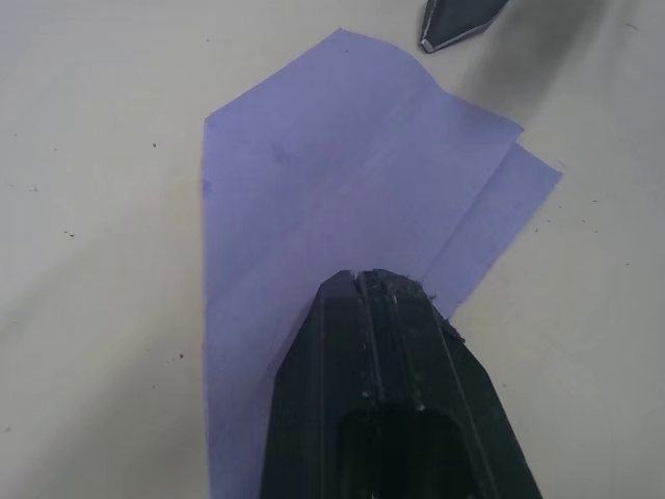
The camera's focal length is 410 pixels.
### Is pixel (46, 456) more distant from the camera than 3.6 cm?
yes

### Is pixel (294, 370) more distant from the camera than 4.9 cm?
yes

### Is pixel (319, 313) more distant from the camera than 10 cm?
no

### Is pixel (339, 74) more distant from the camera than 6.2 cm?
yes

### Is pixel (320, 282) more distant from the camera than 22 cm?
no

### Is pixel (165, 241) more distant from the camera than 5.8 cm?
yes

